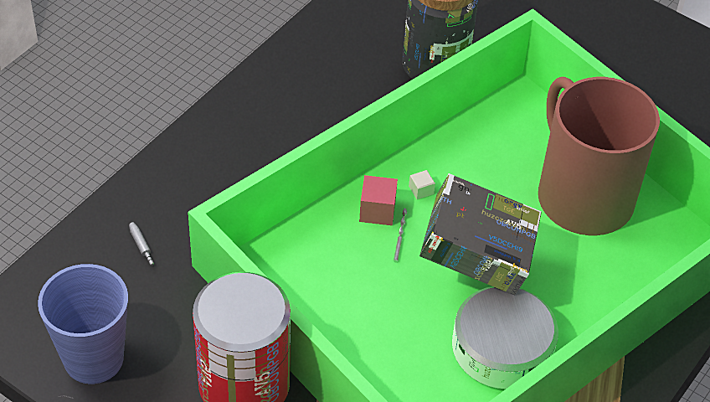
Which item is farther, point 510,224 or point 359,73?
point 359,73

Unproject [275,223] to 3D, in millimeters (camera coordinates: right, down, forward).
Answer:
(-70, 20, 1296)

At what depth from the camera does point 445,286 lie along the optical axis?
1.261 meters

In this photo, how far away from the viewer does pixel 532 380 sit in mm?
1119

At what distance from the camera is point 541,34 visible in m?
1.374

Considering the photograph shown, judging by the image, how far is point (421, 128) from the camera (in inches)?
53.68

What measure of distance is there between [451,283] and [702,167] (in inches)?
9.61

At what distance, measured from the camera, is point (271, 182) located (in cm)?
124.9

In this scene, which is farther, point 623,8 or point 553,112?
point 623,8

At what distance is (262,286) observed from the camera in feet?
3.682

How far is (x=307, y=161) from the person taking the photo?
1.265 meters

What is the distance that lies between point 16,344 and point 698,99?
685 millimetres

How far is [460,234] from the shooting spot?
3.926ft

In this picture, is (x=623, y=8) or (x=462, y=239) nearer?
(x=462, y=239)

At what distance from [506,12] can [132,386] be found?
0.565 metres

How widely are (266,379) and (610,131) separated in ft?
1.334

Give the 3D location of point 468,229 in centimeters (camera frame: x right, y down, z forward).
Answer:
(9.3, 2.3, 120.3)
